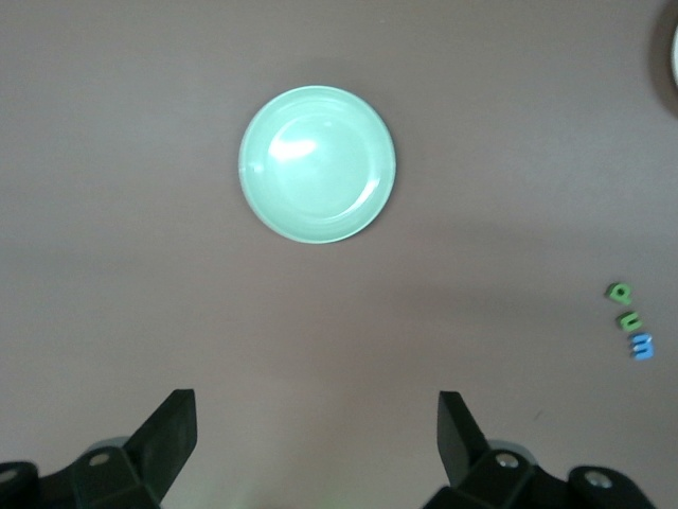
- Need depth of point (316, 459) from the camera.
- 64.3 cm
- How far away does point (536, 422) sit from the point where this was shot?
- 62.1 cm
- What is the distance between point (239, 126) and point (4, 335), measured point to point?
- 48.0 cm
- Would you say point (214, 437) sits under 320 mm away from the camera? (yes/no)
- no
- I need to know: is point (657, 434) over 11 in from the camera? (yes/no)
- yes
